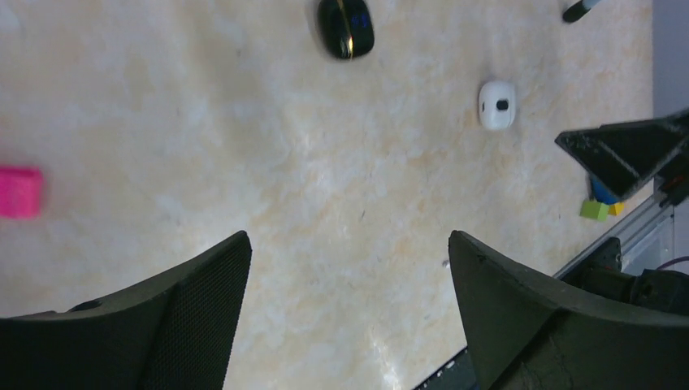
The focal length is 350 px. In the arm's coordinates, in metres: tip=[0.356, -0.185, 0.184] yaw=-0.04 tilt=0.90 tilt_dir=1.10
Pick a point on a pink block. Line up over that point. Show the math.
Pink block: pixel (19, 192)
Spot straight below the gripper: (259, 204)
Gap right in the image ≈ -0.146 m
Gap up in the image ≈ 0.016 m
Image right, in the arm's axes = (cos(yaw), sin(yaw)) = (cos(-0.04), sin(-0.04)) = (0.999, -0.040)
Image up, in the arm's axes = (-sin(yaw), cos(yaw)) = (0.040, 0.999)
Move = gap right · image right + gap up · image up = -0.146 · (0.999, -0.040) + 0.016 · (0.040, 0.999) = (-0.145, 0.022) m
Target = tip + move = (0.356, -0.185) + (-0.145, 0.022) = (0.211, -0.163) m
Length of the move = √((-0.145)² + 0.022²) = 0.147 m
Lined up before the move (within 0.02 m)? 0.147 ≥ 0.02, so no
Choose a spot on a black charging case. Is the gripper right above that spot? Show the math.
Black charging case: pixel (345, 27)
Spot straight below the gripper: (259, 204)
Gap right in the image ≈ 0.062 m
Gap up in the image ≈ 0.143 m
Image right, in the arm's axes = (cos(yaw), sin(yaw)) = (cos(-0.04), sin(-0.04)) = (0.999, -0.040)
Image up, in the arm's axes = (-sin(yaw), cos(yaw)) = (0.040, 0.999)
Move = gap right · image right + gap up · image up = 0.062 · (0.999, -0.040) + 0.143 · (0.040, 0.999) = (0.068, 0.140) m
Target = tip + move = (0.356, -0.185) + (0.068, 0.140) = (0.424, -0.045) m
Length of the move = √(0.068² + 0.140²) = 0.156 m
Lined up (within 0.02 m)? 0.156 ≥ 0.02, so no
